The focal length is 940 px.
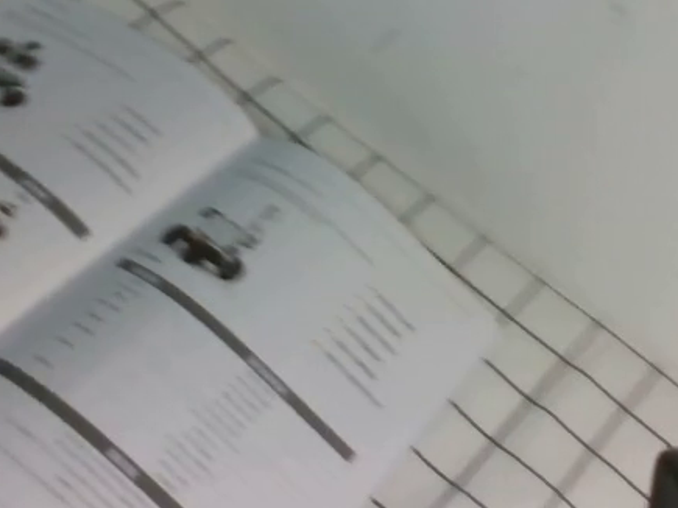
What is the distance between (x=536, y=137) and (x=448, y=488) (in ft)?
0.699

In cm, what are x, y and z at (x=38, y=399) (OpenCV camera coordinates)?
(-14.9, 7.2, 46.9)

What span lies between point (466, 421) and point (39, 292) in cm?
25.7

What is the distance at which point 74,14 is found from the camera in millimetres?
630

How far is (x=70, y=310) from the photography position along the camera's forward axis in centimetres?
50.7

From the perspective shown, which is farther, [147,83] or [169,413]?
[147,83]

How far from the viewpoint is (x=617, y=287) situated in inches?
23.72

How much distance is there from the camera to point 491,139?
0.589 m

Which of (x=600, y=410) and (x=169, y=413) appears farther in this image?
(x=600, y=410)

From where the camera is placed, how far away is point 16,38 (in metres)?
0.606

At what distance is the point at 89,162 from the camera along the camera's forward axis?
1.821 ft

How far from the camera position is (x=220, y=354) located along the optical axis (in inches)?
20.12

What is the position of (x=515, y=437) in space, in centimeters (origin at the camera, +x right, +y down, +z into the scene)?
(10.6, 11.1, 57.0)

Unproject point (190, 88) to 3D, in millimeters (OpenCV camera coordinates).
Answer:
(-94, -106, 605)

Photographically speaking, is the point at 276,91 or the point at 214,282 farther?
the point at 276,91

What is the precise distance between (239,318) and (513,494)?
0.190 meters

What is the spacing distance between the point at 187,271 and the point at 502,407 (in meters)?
0.209

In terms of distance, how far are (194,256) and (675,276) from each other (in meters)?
0.286

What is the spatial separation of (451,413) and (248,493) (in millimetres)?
141

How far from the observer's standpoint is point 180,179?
576mm

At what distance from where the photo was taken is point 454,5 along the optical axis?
1.790 feet
